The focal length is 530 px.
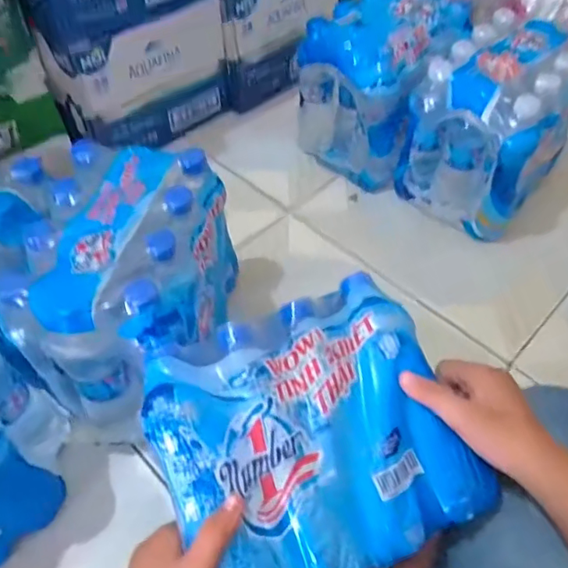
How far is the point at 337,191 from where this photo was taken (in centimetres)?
89.8

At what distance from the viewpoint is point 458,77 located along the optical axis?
2.296 feet

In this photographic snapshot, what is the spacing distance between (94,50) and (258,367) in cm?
57.5

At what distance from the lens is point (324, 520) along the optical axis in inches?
15.85

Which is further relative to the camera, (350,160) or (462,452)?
(350,160)

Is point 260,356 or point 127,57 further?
point 127,57

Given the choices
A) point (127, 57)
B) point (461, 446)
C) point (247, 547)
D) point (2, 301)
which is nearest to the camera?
point (247, 547)

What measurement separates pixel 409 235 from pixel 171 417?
58.4 centimetres

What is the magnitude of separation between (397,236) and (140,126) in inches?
18.19

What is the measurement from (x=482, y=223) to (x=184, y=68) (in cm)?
53.9

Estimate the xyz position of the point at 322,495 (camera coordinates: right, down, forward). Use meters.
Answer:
(0.030, 0.161, 0.406)

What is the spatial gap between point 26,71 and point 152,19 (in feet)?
0.649

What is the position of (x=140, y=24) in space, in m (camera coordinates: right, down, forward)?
(-0.213, -0.384, 0.793)

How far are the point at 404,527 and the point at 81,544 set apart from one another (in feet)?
1.192

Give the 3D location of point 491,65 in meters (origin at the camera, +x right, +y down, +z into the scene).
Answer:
(0.278, -0.292, 0.707)

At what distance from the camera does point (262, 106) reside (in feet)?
3.299

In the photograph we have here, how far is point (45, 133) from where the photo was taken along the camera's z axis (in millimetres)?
839

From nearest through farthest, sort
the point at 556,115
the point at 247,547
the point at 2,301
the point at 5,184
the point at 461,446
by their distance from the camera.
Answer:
the point at 247,547 < the point at 461,446 < the point at 2,301 < the point at 5,184 < the point at 556,115

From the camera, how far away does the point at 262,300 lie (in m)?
0.748

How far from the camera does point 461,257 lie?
2.763ft

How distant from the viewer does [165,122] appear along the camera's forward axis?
0.915 metres

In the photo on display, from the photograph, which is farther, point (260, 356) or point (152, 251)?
point (152, 251)

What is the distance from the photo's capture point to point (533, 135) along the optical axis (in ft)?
2.302
